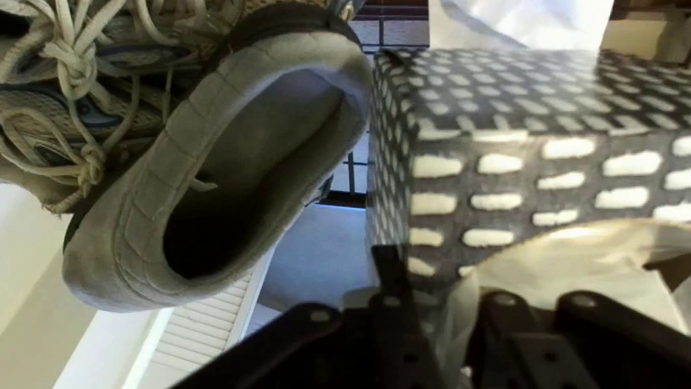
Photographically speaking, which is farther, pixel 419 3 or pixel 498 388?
pixel 419 3

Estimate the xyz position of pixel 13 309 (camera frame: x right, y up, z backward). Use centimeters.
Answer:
(-79.9, -27.7, -117.4)

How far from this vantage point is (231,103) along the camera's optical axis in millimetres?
226

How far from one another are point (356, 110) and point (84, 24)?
13.4 centimetres

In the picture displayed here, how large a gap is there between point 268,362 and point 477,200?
0.067 metres

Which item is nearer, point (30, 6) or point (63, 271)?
point (30, 6)

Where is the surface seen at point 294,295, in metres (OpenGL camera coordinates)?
(-0.231, -0.454, -2.263)

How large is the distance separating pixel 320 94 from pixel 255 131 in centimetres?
4.0

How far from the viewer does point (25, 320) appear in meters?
1.144

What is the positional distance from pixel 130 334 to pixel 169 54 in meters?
1.202

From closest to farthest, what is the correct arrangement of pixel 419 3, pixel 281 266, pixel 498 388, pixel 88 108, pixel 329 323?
pixel 498 388, pixel 329 323, pixel 88 108, pixel 419 3, pixel 281 266

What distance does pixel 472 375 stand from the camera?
0.357 ft

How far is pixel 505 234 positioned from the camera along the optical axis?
0.138 metres

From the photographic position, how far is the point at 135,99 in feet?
0.973

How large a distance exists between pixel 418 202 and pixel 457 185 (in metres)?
0.010

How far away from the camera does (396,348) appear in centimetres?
10.2

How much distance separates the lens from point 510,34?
27.8 cm

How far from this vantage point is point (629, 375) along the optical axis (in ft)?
0.353

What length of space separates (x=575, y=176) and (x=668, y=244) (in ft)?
0.121

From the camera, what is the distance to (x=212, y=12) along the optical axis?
25.7cm

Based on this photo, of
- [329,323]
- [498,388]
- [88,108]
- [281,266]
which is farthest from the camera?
[281,266]

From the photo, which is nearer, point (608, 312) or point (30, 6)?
point (608, 312)

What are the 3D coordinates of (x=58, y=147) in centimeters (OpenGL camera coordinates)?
(-16.7, 2.8, -29.0)
